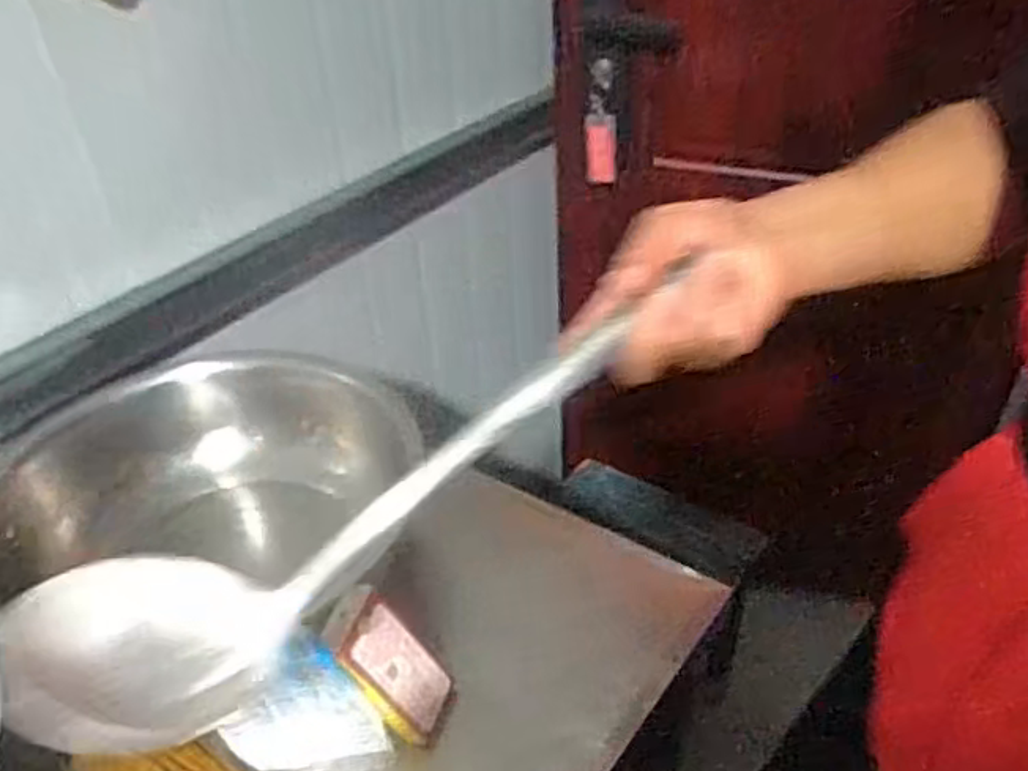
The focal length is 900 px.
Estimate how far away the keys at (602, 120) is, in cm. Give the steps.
Opposite edges: (598, 56), (601, 185)
True size ~ 17.6 cm
Apparent size = sqrt((601 - 598)**2 + (185 - 56)**2) = 129 px
Depth = focal length * true size / apparent size = 900 * 17.6 / 129 = 122.8 cm
